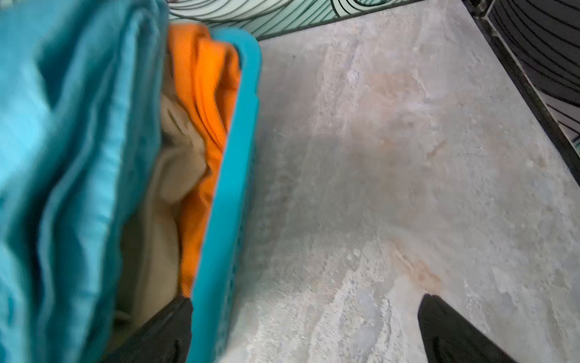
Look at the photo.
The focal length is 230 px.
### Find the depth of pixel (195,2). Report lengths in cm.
That's 32.3 centimetres.

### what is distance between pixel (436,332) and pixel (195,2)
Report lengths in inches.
It's about 16.3 inches.

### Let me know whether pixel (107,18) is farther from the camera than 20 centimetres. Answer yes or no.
No

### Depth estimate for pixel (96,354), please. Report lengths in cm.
About 11.8 centimetres.

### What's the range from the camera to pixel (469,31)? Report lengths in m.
It's 0.275 metres away.

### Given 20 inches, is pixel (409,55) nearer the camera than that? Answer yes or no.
Yes

